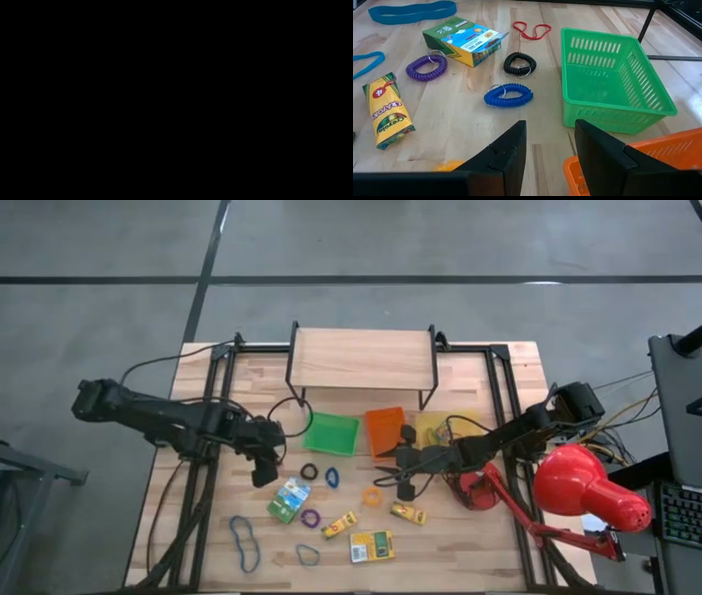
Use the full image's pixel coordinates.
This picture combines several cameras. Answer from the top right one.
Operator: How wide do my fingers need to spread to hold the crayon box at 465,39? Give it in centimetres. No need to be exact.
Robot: I'd put it at 11 cm.
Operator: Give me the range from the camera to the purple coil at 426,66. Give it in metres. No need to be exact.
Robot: It's 0.29 m away.
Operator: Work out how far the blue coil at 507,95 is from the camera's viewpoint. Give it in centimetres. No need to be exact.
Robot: Depth: 26 cm.
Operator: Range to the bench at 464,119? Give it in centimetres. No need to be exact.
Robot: I'd say 23 cm.
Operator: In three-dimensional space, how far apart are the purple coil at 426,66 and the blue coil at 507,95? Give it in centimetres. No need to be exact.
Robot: Looks like 13 cm.
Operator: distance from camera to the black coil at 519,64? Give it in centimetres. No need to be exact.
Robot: The black coil at 519,64 sits about 31 cm away.
